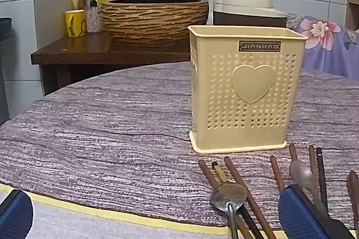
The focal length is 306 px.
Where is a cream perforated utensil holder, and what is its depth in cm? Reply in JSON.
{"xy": [245, 92], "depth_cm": 35.5}
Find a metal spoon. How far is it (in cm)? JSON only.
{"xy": [236, 236], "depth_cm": 24.5}
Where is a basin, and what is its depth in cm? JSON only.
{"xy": [155, 17], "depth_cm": 89.9}
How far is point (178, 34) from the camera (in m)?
0.948
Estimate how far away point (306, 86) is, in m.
0.609
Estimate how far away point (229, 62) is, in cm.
33.9
